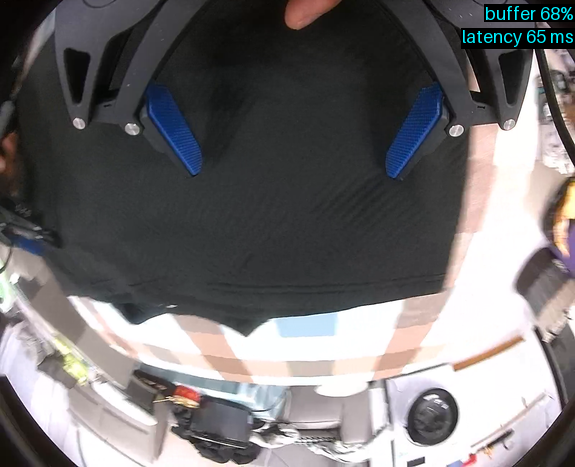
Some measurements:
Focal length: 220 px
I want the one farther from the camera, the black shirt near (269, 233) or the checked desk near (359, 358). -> the checked desk
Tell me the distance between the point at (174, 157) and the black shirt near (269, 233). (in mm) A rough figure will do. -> around 68 mm
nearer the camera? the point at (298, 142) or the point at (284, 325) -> the point at (298, 142)
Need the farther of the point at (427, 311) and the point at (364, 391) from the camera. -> the point at (364, 391)
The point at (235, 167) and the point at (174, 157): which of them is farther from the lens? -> the point at (235, 167)
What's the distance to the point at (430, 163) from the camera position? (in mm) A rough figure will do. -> around 100 mm
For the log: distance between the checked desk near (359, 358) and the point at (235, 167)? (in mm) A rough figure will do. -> around 237 mm
